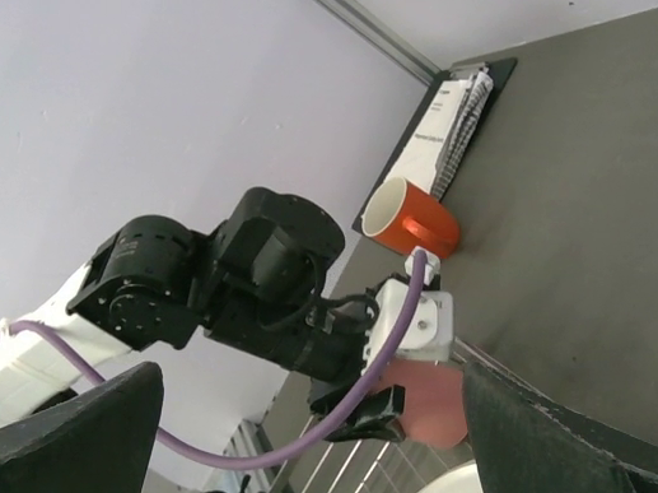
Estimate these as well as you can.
- Not the length, the width: how wide is the cup near [402, 217]?
- I'd estimate 7.7 centimeters.
- Sanity check: how long is the cup near [402, 217] really?
- Somewhere around 12.7 centimeters.
